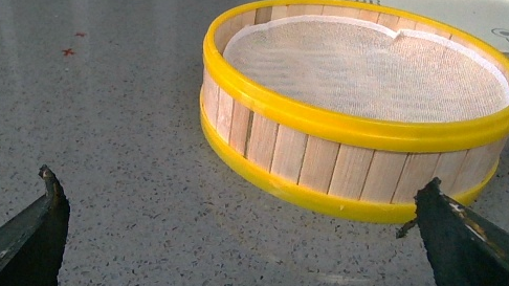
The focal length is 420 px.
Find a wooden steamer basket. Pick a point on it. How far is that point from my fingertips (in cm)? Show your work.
Where the fingertips would meet: pixel (238, 202), depth ≈ 10.2 cm
Wooden steamer basket: pixel (331, 162), depth ≈ 22.3 cm
Forward = object depth - fingertip depth = 22.3 - 10.2 = 12.1 cm
Right of the fingertips ≈ 6.0 cm
Down from the fingertips ≈ 0.5 cm
Distance = √(forward² + right² + down²) = √(12.1² + 6.0² + 0.5²) = 13.5 cm
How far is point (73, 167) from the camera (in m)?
0.269
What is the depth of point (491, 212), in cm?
25.2
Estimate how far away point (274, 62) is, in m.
0.347
